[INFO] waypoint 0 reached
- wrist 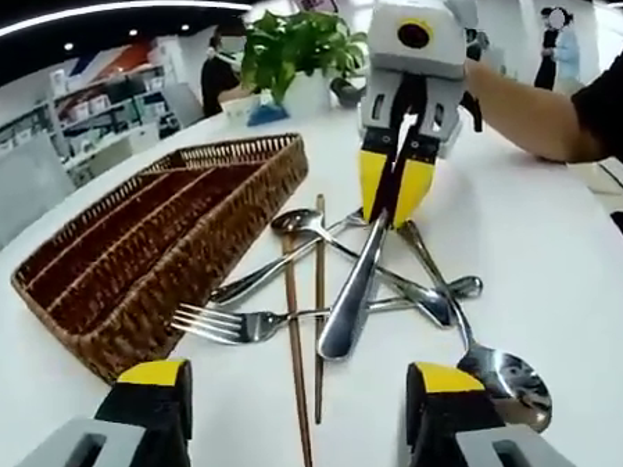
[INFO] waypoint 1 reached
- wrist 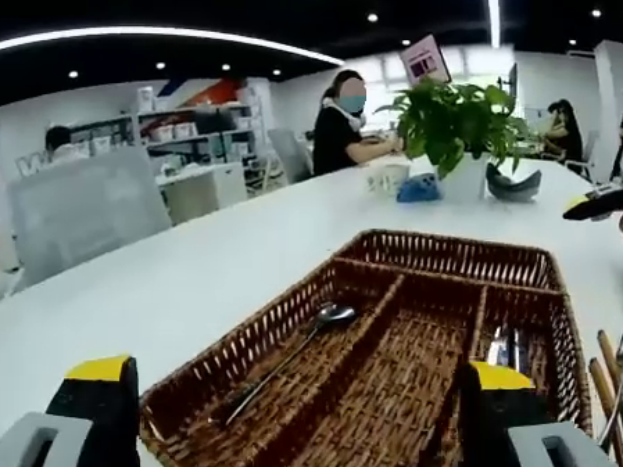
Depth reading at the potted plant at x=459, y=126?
Depth: 0.544 m.
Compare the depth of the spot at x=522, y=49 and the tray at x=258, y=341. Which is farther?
It would be the spot at x=522, y=49.
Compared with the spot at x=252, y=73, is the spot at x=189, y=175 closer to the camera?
Yes.
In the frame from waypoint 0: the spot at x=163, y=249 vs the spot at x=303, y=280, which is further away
The spot at x=163, y=249 is deeper.
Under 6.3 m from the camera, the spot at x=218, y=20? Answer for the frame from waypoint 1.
Yes.
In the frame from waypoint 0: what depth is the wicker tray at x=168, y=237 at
Depth: 0.267 m.
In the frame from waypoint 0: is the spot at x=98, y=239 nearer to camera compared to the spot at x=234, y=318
No.
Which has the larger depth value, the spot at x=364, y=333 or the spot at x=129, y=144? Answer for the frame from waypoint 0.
Probably the spot at x=129, y=144.
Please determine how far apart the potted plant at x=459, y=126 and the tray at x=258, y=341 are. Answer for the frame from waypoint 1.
0.575 m or so.
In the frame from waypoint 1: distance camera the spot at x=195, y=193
Looks like 2.778 m.
